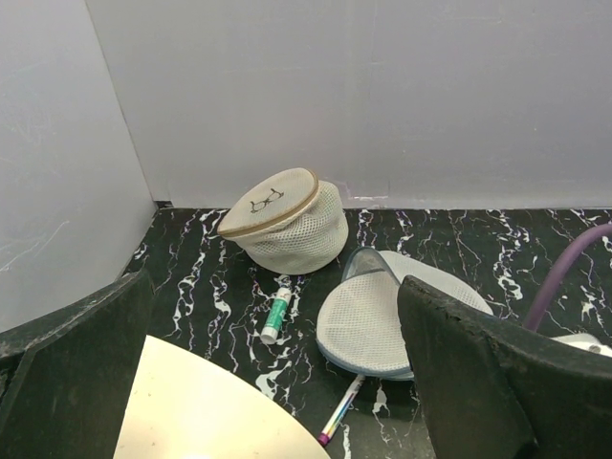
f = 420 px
How far away does the surface at (502, 274) sit from the point where this was shot (centimetres)? Round it.
I'd estimate 58 cm.

The surface at (561, 379) or the surface at (153, 318), farther from camera?
That's the surface at (153, 318).

Given the surface at (563, 247) and the surface at (525, 434), return the one farther from the camera.
It would be the surface at (563, 247).

From the camera's point of view, which is nearer: the surface at (11, 79) or the surface at (158, 399)?
The surface at (158, 399) is the nearer one.

If you stretched a string from the surface at (158, 399) straight to the surface at (525, 434), how long would it be (centimetres)? Round it.
I get 19 cm.

